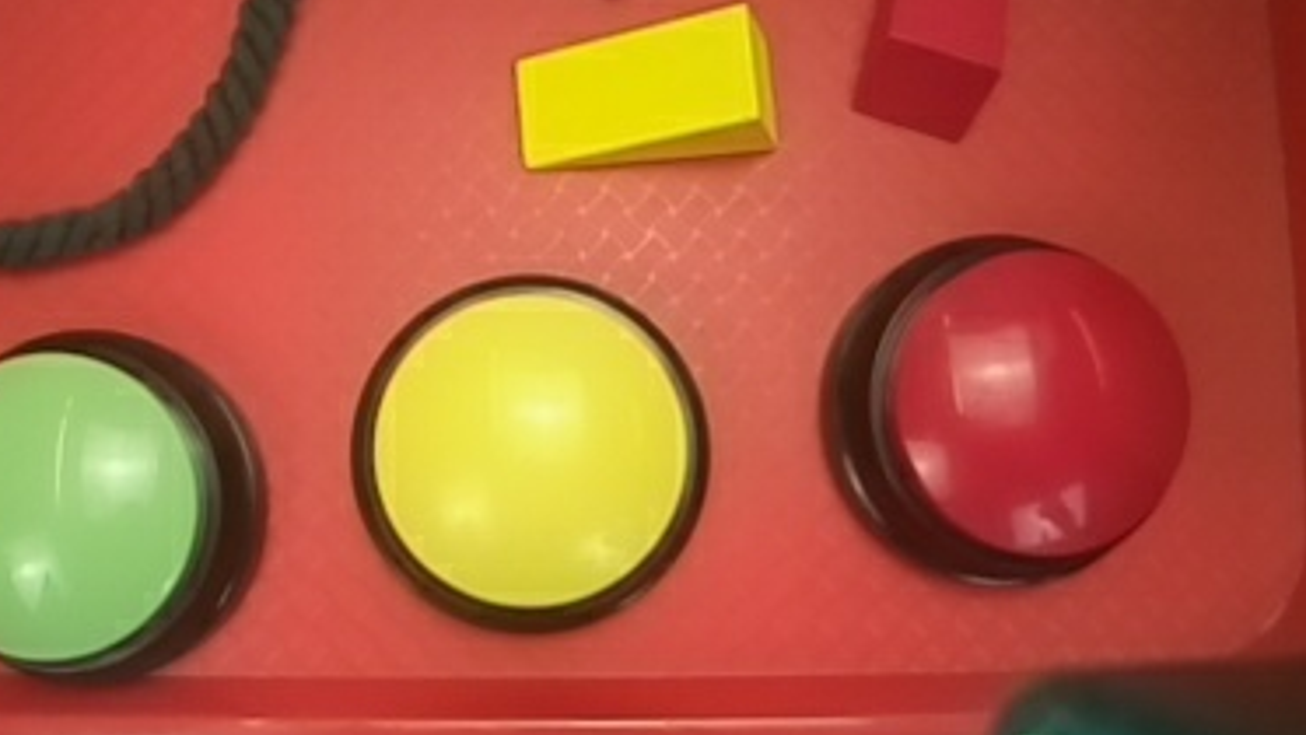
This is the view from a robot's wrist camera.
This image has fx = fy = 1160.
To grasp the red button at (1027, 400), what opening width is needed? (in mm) approximately 73 millimeters
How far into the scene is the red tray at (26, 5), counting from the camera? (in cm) approximately 31.4 centimeters
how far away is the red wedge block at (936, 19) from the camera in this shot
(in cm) approximately 29.1 centimeters
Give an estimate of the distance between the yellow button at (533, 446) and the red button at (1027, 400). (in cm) approximately 11.5 centimeters
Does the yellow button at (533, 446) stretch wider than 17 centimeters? no
